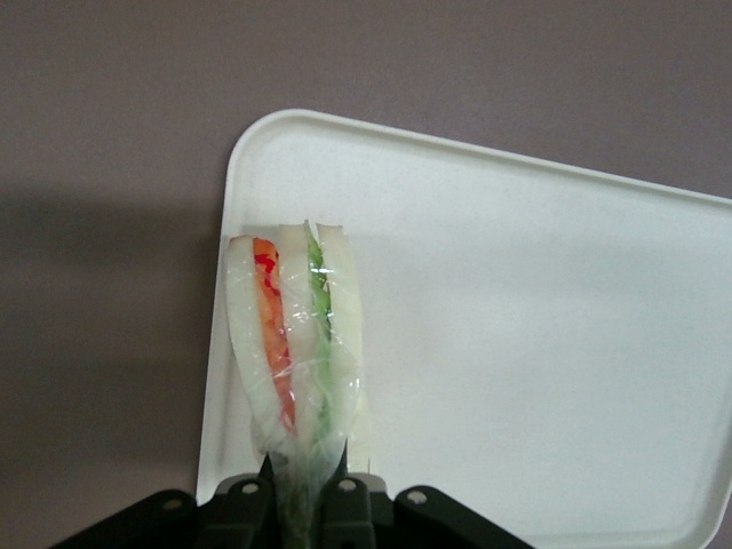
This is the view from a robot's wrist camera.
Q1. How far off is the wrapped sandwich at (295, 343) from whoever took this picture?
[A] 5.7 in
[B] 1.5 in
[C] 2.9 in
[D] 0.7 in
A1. A

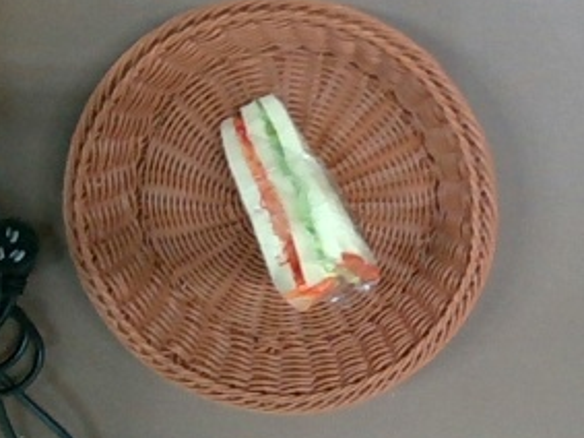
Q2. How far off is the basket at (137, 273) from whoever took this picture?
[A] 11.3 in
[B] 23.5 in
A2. B

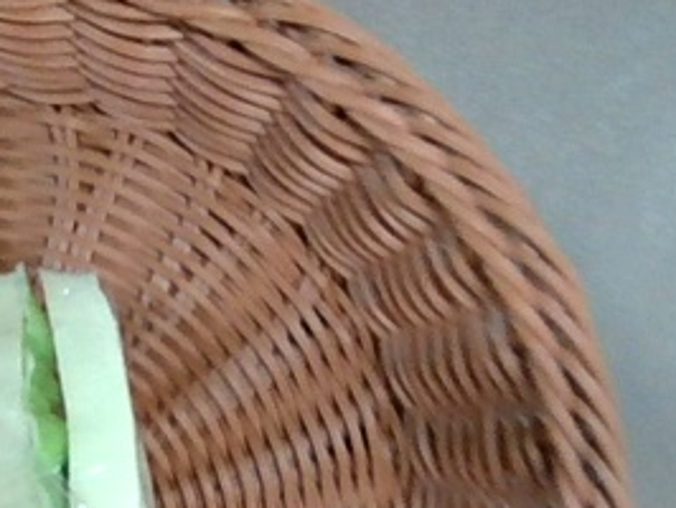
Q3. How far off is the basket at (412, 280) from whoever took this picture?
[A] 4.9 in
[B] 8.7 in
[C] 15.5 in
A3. B

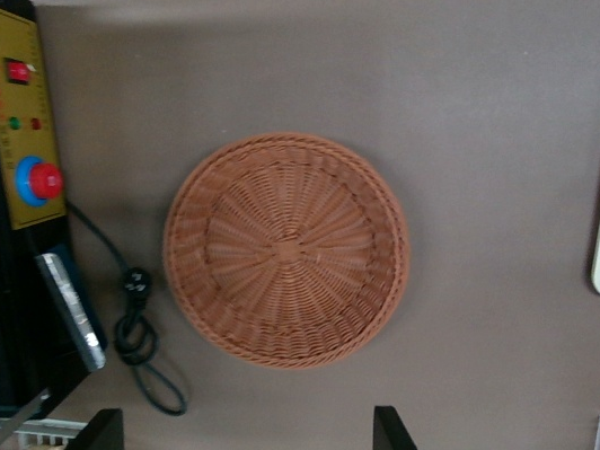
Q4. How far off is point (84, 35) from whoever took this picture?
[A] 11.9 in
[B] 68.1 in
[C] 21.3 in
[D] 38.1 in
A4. C

